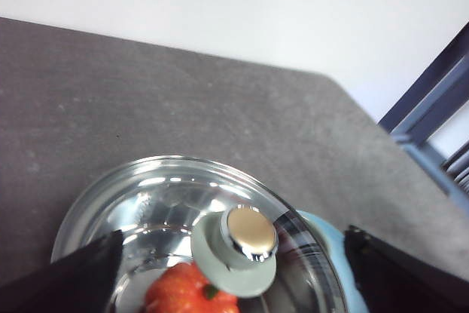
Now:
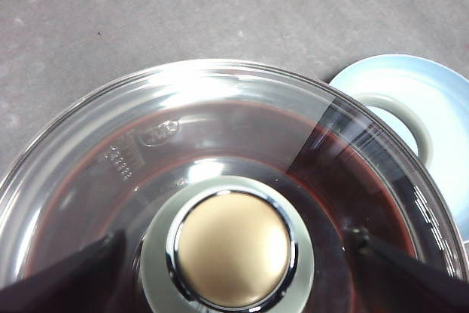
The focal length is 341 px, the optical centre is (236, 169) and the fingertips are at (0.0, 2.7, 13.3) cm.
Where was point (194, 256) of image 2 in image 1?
[235, 227]
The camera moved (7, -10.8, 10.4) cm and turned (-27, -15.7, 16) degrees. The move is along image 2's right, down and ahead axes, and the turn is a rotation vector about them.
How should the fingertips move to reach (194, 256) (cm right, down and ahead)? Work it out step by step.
Match in image 1: (235, 227)
Lens distortion: small
Without the rotation = (235, 227) rotated by (27, 15.7, -16) degrees = (327, 46)
Parallax in y = 46 - 256 = -210 px
Pixels from centre = 46 - 169 = -123 px
Depth = (focal length * move down - pixels from centre * move ahead) / parallax = (341 * (-10.8) - (-123) * 10.4) / (-210) = (-3682.8 - (-1279.2)) / (-210) = -2403.6 / (-210) = 11.4 cm
Right of the camera = (x - centre x) * depth / focal length = (194 - 236) * 11.4 / 341 = -1.4 cm
Down from the camera = (y - centre y) * depth / focal length = (256 - 169) * 11.4 / 341 = 2.9 cm
From the fingertips = (right, down, depth) - fingertips = (-1.4, 2.9, 11.4) - (0.0, 2.7, 13.3) = (-1.4, 0.2, -1.9) cm
Between the fingers? yes
